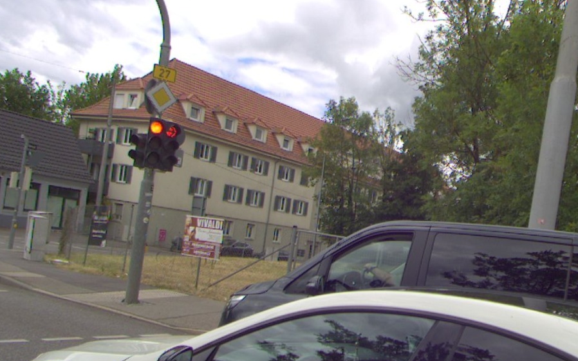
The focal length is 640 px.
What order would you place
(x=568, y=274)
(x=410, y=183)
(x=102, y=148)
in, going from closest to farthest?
(x=568, y=274), (x=410, y=183), (x=102, y=148)

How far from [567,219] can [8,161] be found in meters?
39.9

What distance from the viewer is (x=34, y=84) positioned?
177 feet

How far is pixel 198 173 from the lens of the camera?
5450cm

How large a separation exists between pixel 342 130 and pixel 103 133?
69.8 ft

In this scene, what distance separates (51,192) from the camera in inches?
1931

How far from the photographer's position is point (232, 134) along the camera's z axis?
2278 inches

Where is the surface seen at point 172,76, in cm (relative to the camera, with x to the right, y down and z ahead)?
(-200, -174, 1208)

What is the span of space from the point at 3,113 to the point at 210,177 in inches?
624

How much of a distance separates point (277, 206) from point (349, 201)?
1797 cm

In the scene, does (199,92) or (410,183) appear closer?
(410,183)

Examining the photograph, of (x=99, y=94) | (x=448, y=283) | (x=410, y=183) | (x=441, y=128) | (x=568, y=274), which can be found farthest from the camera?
(x=99, y=94)

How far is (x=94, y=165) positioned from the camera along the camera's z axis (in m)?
55.2

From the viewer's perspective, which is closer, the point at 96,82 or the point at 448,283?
the point at 448,283

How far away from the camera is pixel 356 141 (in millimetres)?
43739

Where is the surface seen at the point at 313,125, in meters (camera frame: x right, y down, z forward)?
(2.85, -5.74, 71.74)

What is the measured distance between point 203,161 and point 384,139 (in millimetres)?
15658

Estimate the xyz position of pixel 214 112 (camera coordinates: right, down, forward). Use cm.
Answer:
(-617, -551, 5743)

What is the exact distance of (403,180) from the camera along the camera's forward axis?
151ft

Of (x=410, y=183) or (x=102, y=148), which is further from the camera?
(x=102, y=148)

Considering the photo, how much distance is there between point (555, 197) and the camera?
902cm

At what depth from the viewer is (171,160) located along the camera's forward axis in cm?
1199

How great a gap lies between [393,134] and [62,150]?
24030 mm
